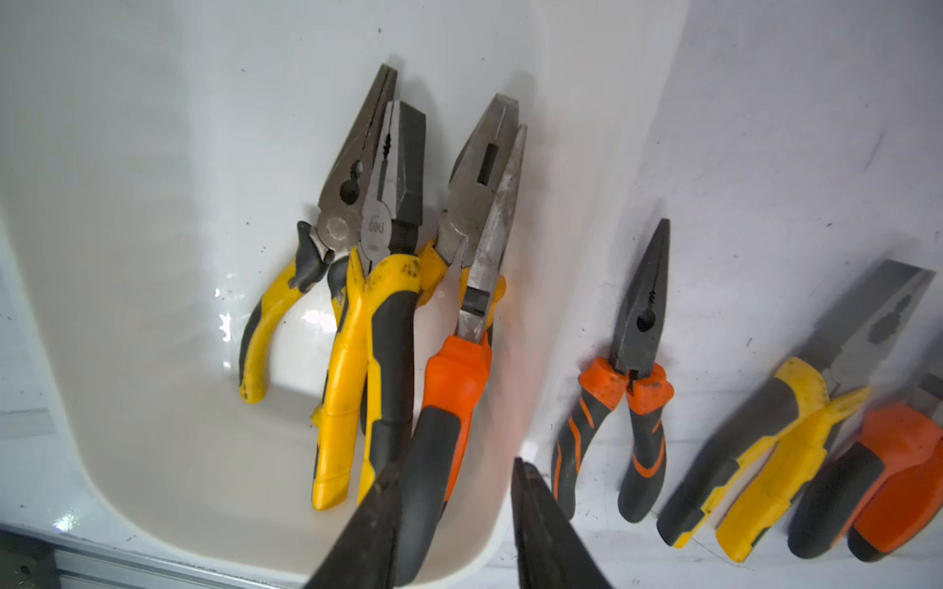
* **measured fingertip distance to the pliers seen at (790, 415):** 6.8 inches
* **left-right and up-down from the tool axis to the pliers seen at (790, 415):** 6.3 inches right and 1.3 inches down
